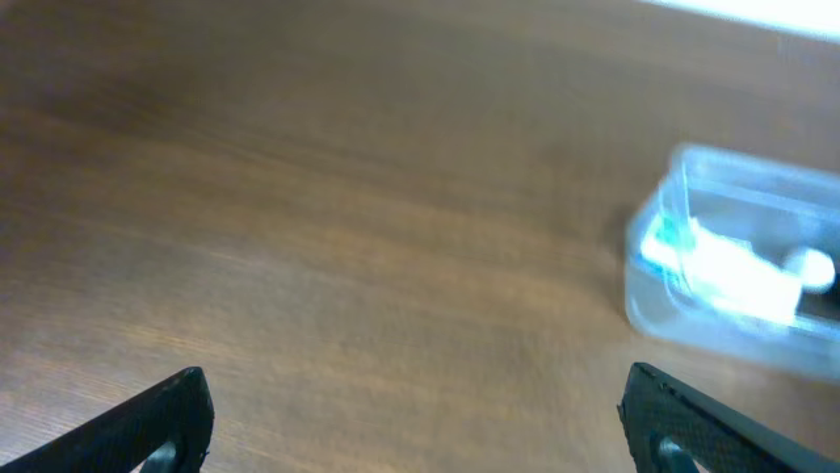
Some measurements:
Operator: Would you need to slide right to line up with the container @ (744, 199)? (yes/no)
Robot: yes
Operator: how far ahead of the gripper tips is the container along its axis
I need it in centimeters. Tell me briefly.
Robot: About 26.3 cm along the axis.
